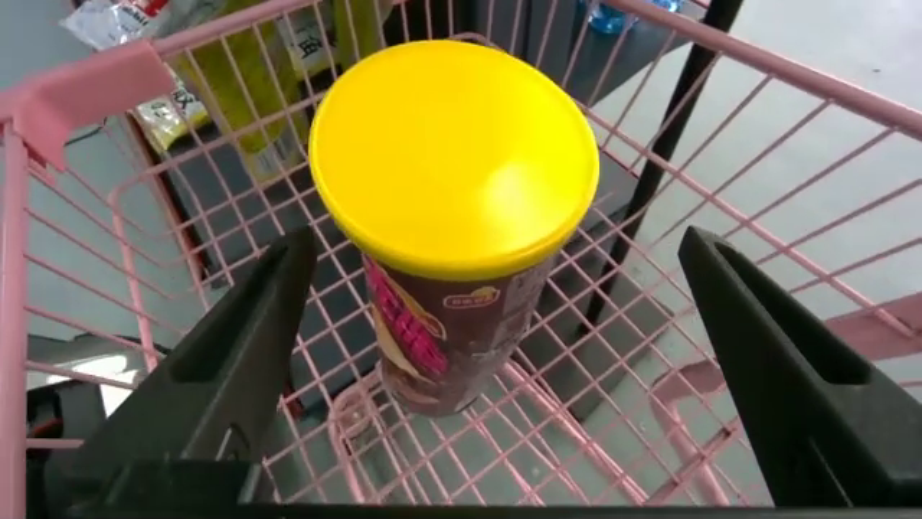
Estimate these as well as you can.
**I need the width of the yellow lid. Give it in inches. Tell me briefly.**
Somewhere near 2.9 inches.

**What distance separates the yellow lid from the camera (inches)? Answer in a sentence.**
That's 4.8 inches.

